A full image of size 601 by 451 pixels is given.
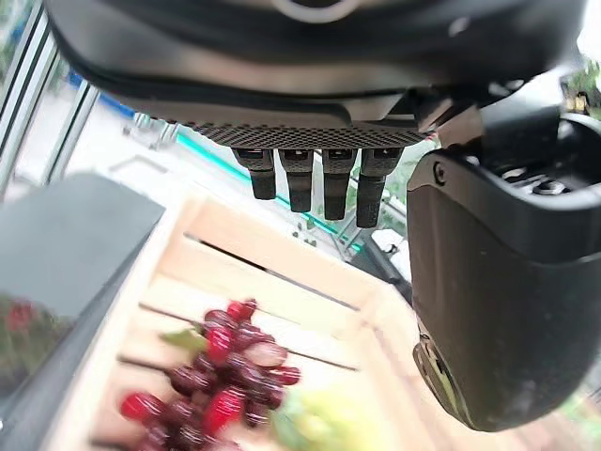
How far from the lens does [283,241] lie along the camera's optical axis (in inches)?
15.32

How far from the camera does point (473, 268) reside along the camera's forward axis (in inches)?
3.78

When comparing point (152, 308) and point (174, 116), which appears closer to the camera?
point (174, 116)

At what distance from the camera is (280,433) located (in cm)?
24.1

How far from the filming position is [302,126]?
70 mm

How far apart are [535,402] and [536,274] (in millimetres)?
59

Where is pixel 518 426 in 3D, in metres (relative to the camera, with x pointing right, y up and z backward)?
(0.083, -0.077, -0.116)

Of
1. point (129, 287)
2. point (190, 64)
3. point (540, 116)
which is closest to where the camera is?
point (190, 64)

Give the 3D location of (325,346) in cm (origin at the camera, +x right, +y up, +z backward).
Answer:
(1.5, -15.8, -41.0)

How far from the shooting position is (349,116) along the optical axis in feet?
0.209

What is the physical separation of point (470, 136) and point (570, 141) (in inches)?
1.08

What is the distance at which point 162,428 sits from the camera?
199mm

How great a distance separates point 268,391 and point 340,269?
207mm

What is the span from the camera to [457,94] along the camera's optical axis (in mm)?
60

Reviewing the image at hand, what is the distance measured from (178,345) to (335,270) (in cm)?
22.3

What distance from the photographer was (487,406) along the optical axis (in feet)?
0.382

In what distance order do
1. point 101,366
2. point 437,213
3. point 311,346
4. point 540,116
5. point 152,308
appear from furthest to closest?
1. point 311,346
2. point 152,308
3. point 101,366
4. point 437,213
5. point 540,116

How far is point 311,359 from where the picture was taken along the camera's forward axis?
0.373 metres

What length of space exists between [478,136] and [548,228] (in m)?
0.031

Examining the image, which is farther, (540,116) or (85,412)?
(85,412)

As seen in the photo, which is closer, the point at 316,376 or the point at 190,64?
the point at 190,64

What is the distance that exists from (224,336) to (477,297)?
230 millimetres

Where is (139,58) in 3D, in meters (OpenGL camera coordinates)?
(-0.032, 0.033, -0.052)
